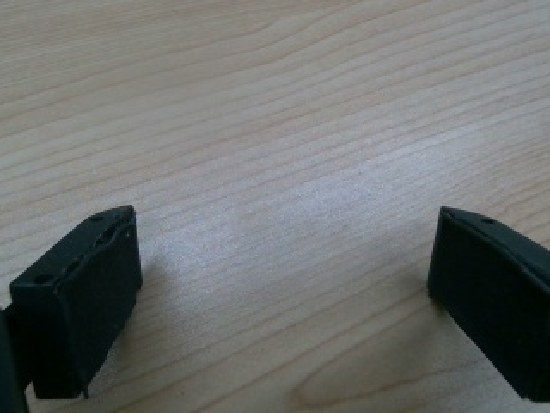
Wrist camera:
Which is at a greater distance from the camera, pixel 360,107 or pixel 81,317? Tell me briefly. pixel 360,107
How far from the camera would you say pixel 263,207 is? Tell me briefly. Somewhere near 11.2 cm.
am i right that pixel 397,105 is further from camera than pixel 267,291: Yes
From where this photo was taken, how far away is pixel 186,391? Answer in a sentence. Its depth is about 8.7 cm.
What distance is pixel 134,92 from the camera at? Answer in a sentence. Its depth is about 13.1 cm.
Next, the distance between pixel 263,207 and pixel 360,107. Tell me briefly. roughly 5.3 cm
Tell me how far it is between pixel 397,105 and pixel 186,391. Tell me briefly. Roughly 11.3 cm.
